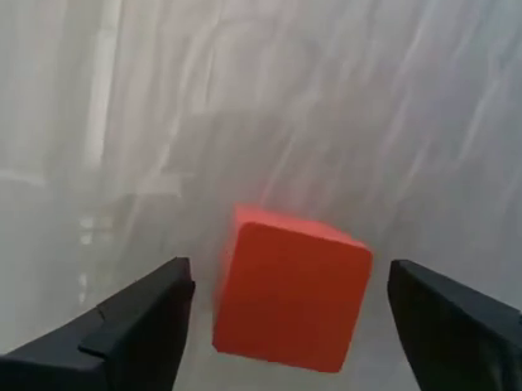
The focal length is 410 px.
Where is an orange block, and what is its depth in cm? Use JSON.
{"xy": [297, 268], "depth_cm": 8.5}
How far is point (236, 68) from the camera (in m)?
0.112
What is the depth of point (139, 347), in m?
0.073
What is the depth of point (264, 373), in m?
0.124
